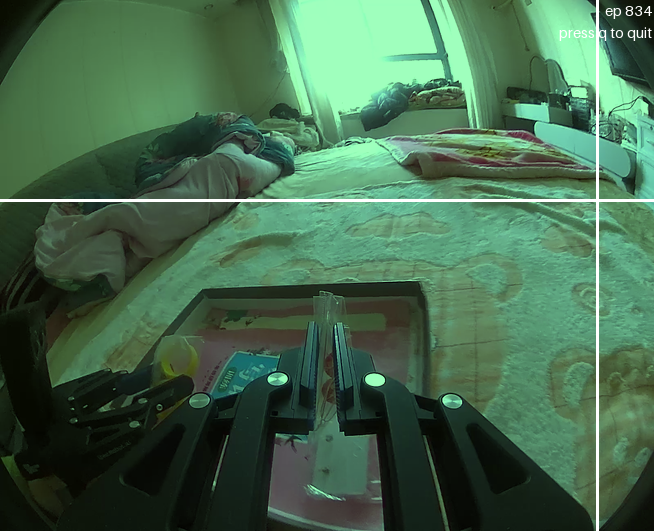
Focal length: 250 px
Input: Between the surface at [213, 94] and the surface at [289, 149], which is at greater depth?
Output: surface at [213, 94]
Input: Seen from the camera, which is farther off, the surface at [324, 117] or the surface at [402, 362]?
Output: surface at [324, 117]
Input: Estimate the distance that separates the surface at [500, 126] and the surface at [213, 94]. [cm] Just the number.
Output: 304
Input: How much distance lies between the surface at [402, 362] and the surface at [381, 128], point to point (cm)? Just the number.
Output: 264
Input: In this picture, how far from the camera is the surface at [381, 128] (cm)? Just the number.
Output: 228
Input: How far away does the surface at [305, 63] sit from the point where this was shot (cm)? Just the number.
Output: 187
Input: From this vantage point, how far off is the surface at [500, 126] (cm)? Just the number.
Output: 185
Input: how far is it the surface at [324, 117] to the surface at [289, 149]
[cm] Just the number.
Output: 140
